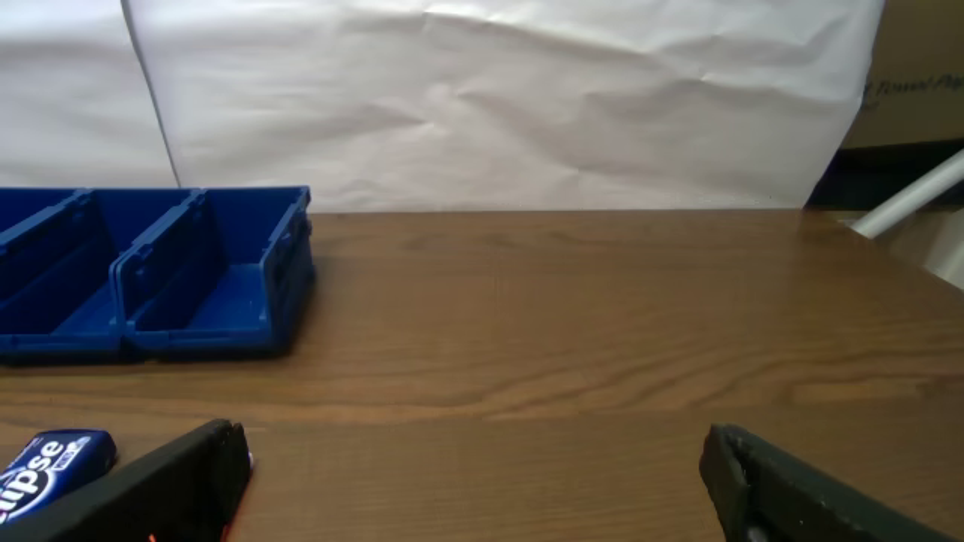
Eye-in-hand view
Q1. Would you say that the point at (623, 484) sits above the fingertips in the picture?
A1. no

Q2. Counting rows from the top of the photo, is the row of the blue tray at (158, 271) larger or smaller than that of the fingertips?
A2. smaller

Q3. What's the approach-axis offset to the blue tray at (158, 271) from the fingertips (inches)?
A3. approximately 9.8 inches

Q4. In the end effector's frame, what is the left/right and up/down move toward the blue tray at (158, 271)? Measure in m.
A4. 0.246 metres left; 0.098 metres down

